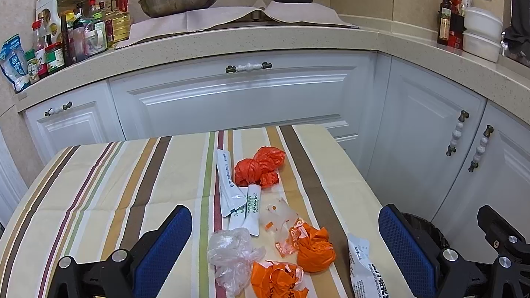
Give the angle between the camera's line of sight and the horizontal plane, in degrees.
34
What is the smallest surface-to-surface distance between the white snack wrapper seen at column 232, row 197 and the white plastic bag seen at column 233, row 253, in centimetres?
5.3
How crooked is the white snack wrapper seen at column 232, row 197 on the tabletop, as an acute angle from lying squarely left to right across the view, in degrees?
81
